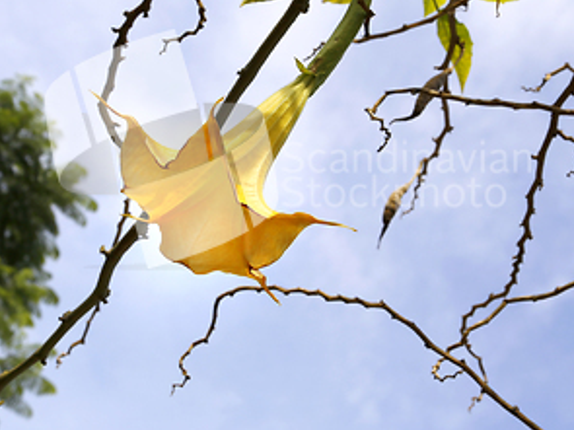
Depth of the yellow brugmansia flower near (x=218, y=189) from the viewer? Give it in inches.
23.1 in.
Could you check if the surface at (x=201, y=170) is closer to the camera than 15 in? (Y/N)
N.
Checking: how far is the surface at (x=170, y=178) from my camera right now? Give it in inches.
23.0 in.
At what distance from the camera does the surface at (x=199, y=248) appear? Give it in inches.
22.3 in.
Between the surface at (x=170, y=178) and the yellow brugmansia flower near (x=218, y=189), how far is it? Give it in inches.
1.3 in.
